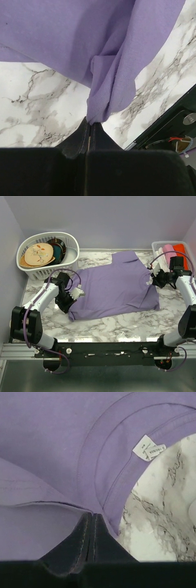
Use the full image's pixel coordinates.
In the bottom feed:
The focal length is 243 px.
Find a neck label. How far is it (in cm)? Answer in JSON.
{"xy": [148, 449], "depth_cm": 28.0}
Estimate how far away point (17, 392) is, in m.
0.247
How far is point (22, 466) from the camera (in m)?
0.261
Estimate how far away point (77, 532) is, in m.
0.111
